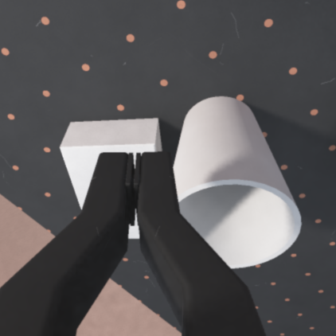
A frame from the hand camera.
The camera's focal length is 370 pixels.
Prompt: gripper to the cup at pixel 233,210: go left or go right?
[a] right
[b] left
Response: a

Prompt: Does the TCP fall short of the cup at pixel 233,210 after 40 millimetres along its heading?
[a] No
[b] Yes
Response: b

